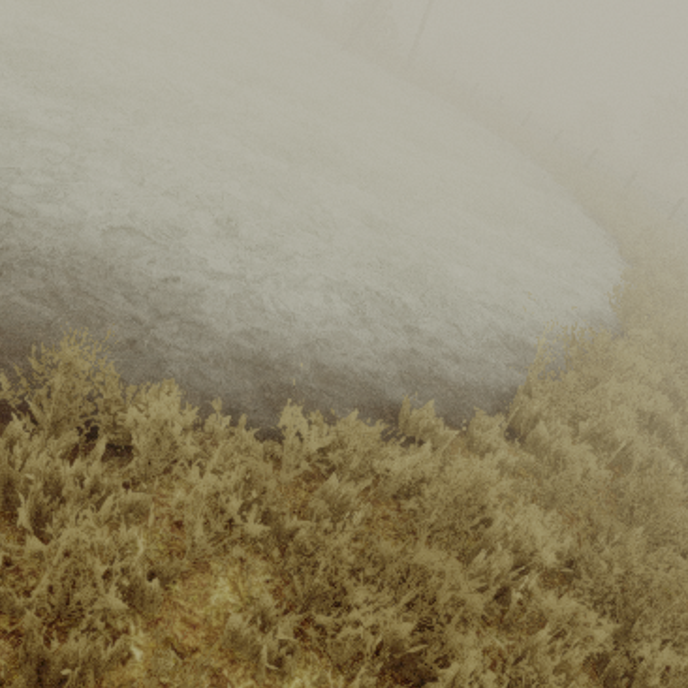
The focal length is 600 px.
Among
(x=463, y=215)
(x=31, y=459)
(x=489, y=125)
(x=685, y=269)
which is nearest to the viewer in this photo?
(x=31, y=459)

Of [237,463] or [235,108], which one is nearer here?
[237,463]

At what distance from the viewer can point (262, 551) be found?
3.53 m

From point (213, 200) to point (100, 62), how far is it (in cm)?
573

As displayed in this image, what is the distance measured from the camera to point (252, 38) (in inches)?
897

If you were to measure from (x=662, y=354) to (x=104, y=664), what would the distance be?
7678mm

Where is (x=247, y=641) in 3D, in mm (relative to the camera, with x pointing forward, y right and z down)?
(2945, -463, 1441)

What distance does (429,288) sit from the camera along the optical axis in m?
8.29

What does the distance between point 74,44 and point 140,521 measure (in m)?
11.7

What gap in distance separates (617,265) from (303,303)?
1048cm

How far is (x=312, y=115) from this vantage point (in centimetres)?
1540

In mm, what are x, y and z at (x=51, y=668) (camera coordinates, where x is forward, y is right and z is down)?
(2477, -1170, 1303)

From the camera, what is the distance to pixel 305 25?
1334 inches

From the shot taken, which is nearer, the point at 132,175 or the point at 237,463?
the point at 237,463

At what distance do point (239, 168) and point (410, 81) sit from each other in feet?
81.8

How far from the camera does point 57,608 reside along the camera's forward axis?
2.77m

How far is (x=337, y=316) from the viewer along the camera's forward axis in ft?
21.2

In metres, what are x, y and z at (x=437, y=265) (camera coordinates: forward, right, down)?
(9.32, 1.47, -1.22)

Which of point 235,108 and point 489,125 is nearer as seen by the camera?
point 235,108

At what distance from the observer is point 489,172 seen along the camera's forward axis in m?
18.7

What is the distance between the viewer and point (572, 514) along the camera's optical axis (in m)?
5.01

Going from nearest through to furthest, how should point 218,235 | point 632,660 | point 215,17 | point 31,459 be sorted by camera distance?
point 31,459 → point 632,660 → point 218,235 → point 215,17

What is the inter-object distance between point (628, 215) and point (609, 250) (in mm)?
4549
